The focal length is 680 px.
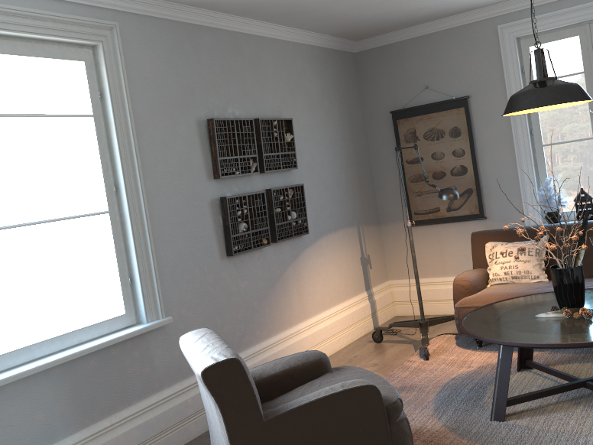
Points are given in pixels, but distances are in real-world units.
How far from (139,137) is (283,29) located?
76.4 inches

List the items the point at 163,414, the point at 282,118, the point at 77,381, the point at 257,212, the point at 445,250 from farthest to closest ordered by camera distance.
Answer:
the point at 445,250, the point at 282,118, the point at 257,212, the point at 163,414, the point at 77,381

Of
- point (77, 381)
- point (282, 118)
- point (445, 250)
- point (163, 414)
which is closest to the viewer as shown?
point (77, 381)

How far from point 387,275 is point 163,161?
3.19 metres

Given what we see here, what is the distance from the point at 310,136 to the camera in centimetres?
582

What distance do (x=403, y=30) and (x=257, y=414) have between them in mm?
4491

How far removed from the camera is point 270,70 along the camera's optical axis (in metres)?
5.40

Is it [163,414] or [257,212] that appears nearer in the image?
[163,414]

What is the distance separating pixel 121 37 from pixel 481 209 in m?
3.59

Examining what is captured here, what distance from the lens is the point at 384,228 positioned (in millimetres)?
6754

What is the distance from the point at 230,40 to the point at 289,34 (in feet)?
2.63

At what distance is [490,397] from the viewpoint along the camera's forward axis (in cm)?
404

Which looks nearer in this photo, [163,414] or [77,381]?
[77,381]

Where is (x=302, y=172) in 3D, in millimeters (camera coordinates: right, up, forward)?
(55, 419, 5656)

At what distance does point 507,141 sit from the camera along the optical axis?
236 inches

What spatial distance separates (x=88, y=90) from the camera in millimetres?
3897

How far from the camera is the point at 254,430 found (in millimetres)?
2827

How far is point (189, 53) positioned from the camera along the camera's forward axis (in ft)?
15.1

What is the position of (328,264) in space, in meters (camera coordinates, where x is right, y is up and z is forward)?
(0.28, -0.37, 5.86)

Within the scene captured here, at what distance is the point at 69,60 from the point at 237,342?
7.07 ft

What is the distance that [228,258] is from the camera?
186 inches

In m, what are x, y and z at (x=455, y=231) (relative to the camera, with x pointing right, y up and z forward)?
(1.50, -0.08, 6.36)
